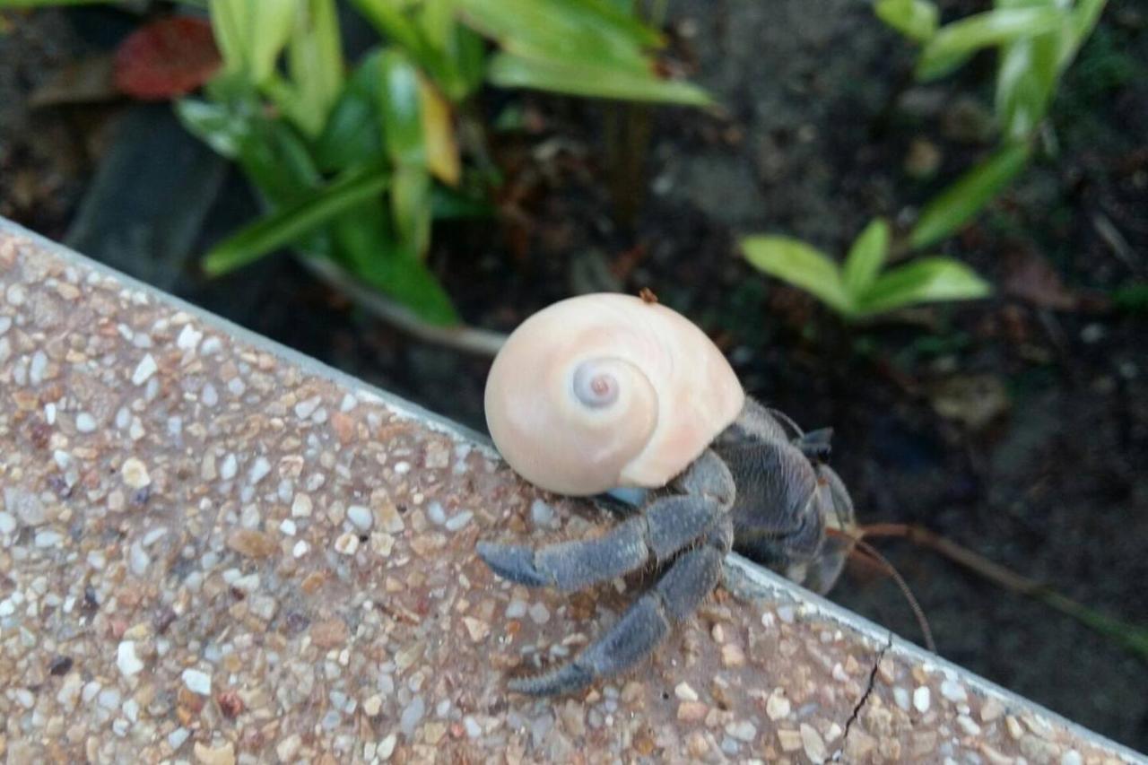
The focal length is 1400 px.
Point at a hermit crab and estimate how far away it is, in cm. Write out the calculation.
Pixel: (664, 446)
Edges: (526, 322), (819, 590)
Size in the image = √((819 − 526)² + (590 − 322)²) = 397 px
True size ≈ 6.9 cm
Depth = focal length × true size ÷ size in the image = 1400 × 6.9 ÷ 397 = 24.3 cm
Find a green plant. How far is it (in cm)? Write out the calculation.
Pixel: (865, 273)
Edges: (745, 255), (988, 291)
Size in the image = √((988 − 745)² + (291 − 255)²) = 246 px
True size ≈ 6.2 cm
Depth = focal length × true size ÷ size in the image = 1400 × 6.2 ÷ 246 = 35.3 cm
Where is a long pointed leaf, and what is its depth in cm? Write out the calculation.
Pixel: (293, 221)
Edges: (204, 268), (387, 174)
Size in the image = √((387 − 204)² + (268 − 174)²) = 206 px
True size ≈ 5.1 cm
Depth = focal length × true size ÷ size in the image = 1400 × 5.1 ÷ 206 = 34.7 cm
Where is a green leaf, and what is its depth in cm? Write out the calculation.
Pixel: (590, 81)
Edges: (491, 69), (709, 99)
Size in the image = √((709 − 491)² + (99 − 69)²) = 220 px
True size ≈ 5.4 cm
Depth = focal length × true size ÷ size in the image = 1400 × 5.4 ÷ 220 = 34.4 cm
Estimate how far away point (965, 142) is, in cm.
42.2
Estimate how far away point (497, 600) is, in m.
0.258
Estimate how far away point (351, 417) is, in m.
0.268
